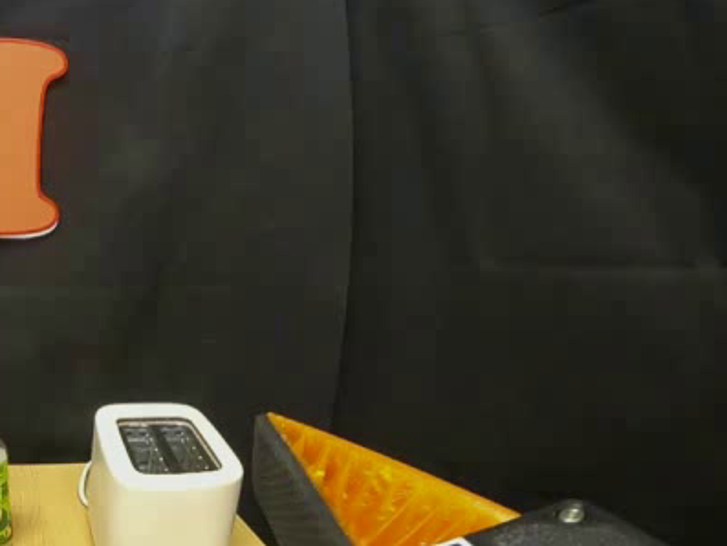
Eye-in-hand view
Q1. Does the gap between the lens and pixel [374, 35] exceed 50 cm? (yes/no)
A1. yes

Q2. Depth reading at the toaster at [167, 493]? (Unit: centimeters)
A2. 45 cm

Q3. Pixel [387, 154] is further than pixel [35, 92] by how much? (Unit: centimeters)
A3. 32 cm

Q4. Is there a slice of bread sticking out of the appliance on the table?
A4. No, no bread is visible.

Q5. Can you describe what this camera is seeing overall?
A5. A white toaster sits on a light wooden table at the lower left, with part of a green-labelled container at the very edge. A black and orange gripper reaches in from the bottom, and part of an orange shape shows at the upper left. Dark fabric fills the background.

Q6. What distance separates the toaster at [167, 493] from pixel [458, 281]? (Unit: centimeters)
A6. 55 cm

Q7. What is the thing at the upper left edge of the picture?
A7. It's a flat orange shape with a darker red-orange border, only partly in view.

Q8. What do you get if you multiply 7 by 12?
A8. 84

